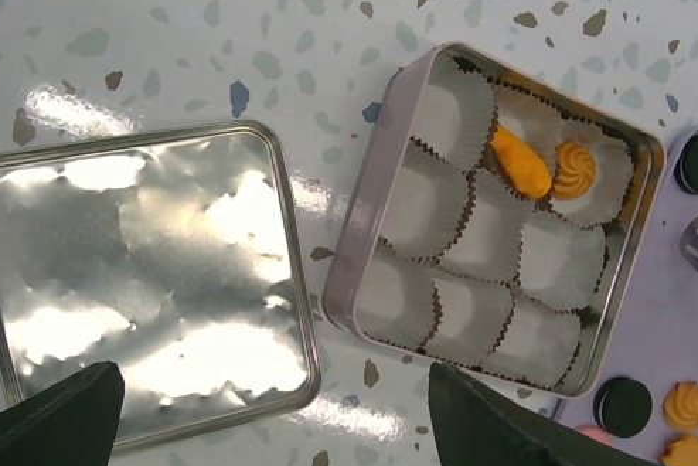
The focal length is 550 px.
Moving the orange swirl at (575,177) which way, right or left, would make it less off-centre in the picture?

left

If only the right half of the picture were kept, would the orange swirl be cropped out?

no

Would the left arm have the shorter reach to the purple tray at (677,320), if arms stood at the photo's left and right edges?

no

